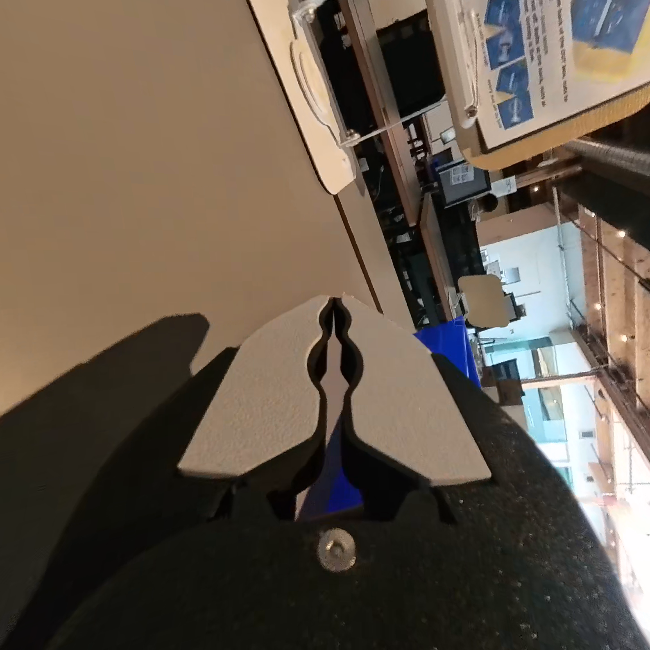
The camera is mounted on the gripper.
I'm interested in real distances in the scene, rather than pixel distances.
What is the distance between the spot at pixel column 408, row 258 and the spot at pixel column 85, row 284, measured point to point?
Roughly 171.5 cm in a straight line.
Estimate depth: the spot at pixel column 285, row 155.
It's roughly 28.8 cm from the lens.
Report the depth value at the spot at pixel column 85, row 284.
It's roughly 12.2 cm from the lens.
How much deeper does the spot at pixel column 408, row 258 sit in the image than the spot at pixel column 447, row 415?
Approximately 164.3 cm.
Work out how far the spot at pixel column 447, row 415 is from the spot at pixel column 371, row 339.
My estimate is 3.2 cm.
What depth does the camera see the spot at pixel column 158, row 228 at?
15.5 cm.
